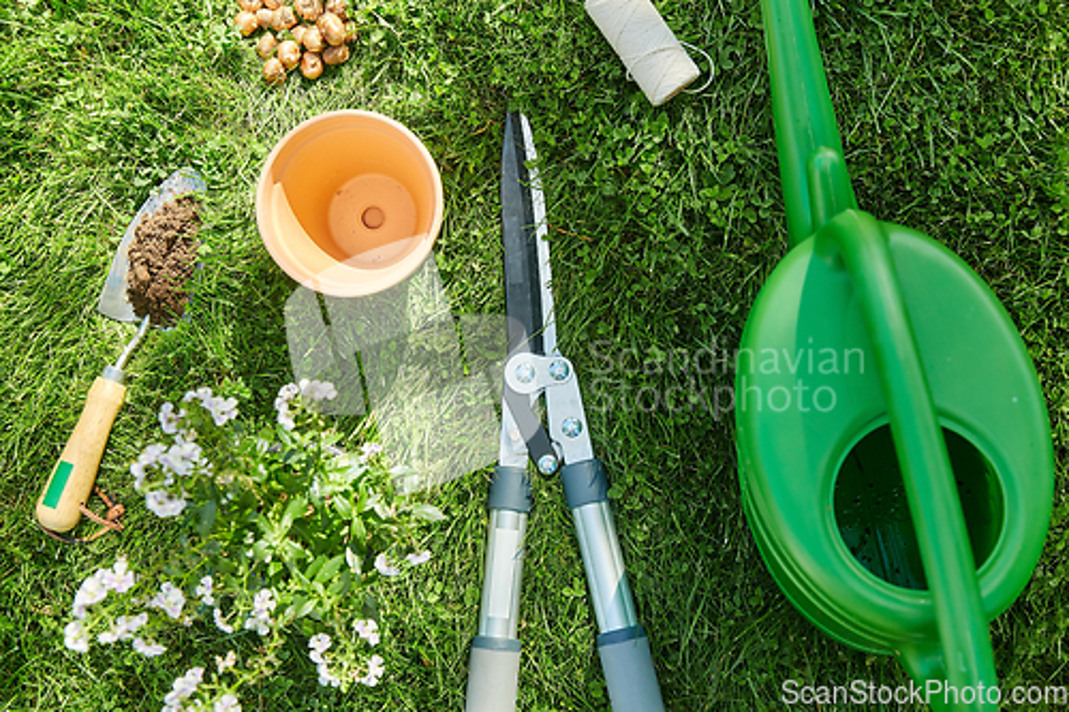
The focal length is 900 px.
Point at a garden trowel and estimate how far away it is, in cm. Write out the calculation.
Pixel: (105, 388)
Endpoints: (58, 537), (174, 174)
Size in pixels = sqrt((174 - 58)^2 + (537 - 174)^2) = 381 px
True size: about 32.2 cm
Depth = focal length * true size / size in pixels = 900 * 32.2 / 381 = 76.1 cm
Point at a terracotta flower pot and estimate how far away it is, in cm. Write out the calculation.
Pixel: (349, 204)
Endpoints: (264, 242), (435, 165)
Size in pixels = sqrt((435 - 264)^2 + (242 - 165)^2) = 188 px
True size: about 15.1 cm
Depth = focal length * true size / size in pixels = 900 * 15.1 / 188 = 72.3 cm
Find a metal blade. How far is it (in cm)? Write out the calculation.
Pixel: (520, 291)
Endpoints: (516, 116), (533, 458)
Size in pixels = sqrt((533 - 516)^2 + (458 - 116)^2) = 342 px
True size: about 27.7 cm
Depth = focal length * true size / size in pixels = 900 * 27.7 / 342 = 72.9 cm
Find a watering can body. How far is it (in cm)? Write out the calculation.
Pixel: (851, 443)
Endpoints: (856, 212), (916, 674)
Size in pixels = sqrt((916 - 856)^2 + (674 - 212)^2) = 466 px
True size: about 30.5 cm
Depth = focal length * true size / size in pixels = 900 * 30.5 / 466 = 58.9 cm
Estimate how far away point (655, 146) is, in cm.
75.7
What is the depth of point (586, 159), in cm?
76.2
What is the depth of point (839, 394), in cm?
58.4
